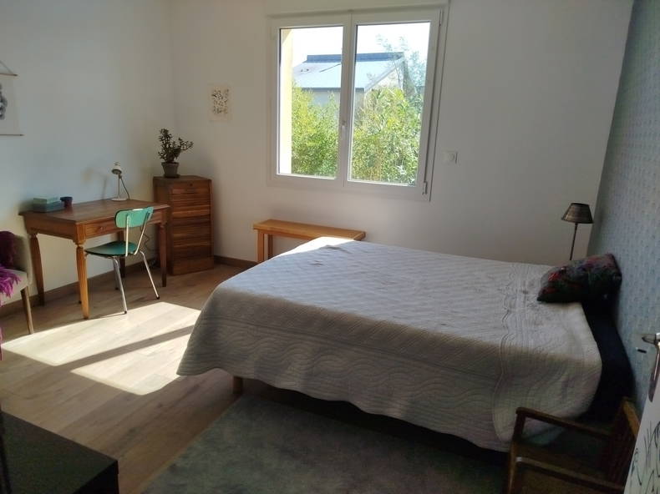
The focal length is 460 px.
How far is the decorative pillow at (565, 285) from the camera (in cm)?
271.2
